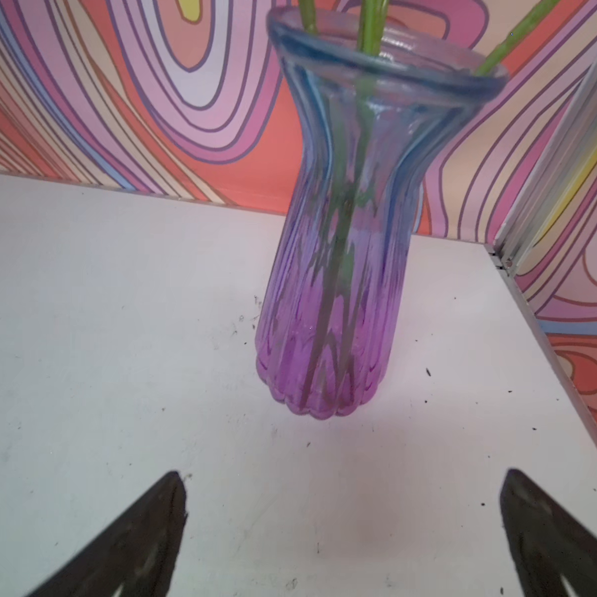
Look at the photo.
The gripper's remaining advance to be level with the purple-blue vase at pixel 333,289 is 4.4 in.
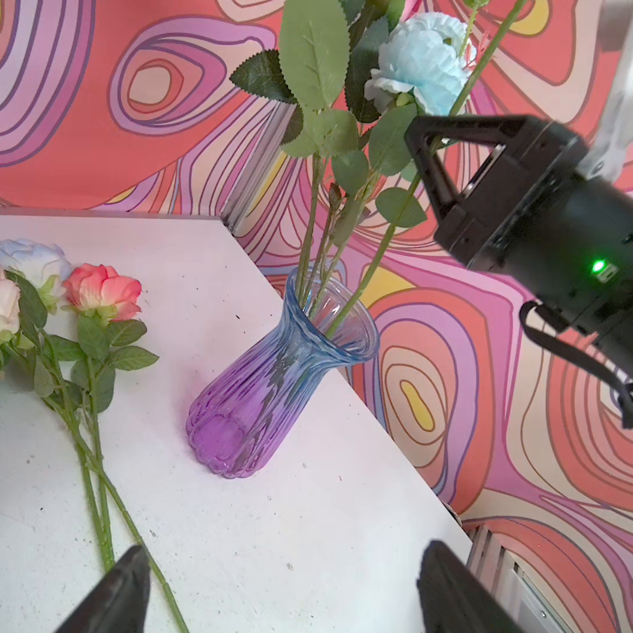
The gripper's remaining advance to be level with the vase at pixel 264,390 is 10.0 in.
